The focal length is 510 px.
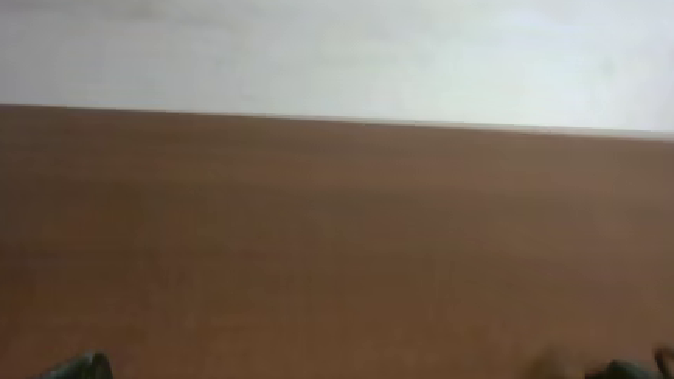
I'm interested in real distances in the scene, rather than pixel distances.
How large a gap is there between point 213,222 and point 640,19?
0.556 m

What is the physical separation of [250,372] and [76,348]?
125 millimetres

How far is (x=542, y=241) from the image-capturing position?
19.45 inches

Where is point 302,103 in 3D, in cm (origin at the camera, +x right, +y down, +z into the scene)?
(-4.4, -10.9, 65.1)

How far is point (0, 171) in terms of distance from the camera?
526mm

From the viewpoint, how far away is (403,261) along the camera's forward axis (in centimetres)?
45.8

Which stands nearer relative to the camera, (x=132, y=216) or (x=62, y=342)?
(x=62, y=342)

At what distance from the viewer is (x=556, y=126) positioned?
0.681 meters

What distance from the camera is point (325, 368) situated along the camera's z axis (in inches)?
14.18

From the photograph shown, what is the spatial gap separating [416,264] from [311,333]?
123 mm

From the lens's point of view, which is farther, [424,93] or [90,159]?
[424,93]

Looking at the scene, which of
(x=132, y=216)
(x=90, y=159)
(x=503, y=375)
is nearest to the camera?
(x=503, y=375)

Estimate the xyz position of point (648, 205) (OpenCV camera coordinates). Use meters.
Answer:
(0.359, 0.019, 0.558)

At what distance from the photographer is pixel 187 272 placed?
1.412ft

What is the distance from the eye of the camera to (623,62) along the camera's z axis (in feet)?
2.067

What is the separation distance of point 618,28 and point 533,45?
107 mm

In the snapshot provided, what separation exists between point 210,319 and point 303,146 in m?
0.270

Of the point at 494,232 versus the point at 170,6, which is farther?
the point at 170,6

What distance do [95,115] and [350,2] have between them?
335 mm

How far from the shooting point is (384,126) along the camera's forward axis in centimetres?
66.2

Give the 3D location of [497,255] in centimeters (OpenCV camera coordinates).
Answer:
(15.4, 6.3, 47.2)

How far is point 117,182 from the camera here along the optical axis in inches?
20.70

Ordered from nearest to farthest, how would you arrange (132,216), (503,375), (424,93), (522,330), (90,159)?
(503,375), (522,330), (132,216), (90,159), (424,93)
